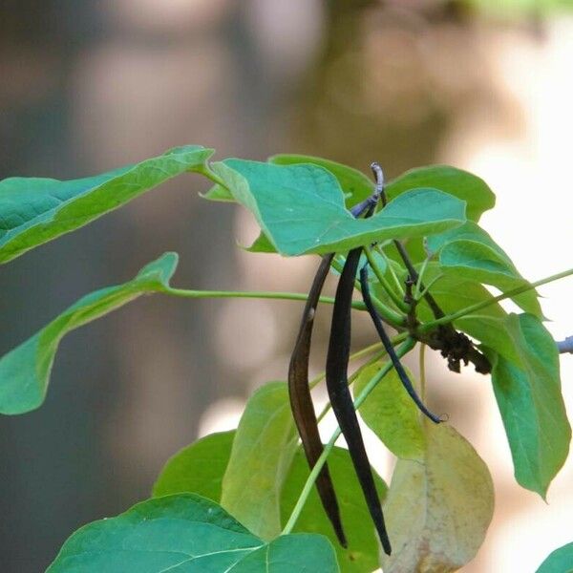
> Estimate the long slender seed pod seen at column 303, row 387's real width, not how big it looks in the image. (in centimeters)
Approximately 1.3 centimeters
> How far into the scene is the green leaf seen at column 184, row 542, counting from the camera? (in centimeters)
Approximately 90.2 centimeters
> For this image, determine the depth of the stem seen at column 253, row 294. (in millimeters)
Approximately 1078 millimeters
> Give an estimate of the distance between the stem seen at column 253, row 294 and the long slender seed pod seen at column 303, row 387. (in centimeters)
Approximately 13.3 centimeters
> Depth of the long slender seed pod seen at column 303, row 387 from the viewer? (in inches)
Approximately 38.0 inches
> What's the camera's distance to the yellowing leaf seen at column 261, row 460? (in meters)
Approximately 1.104 meters
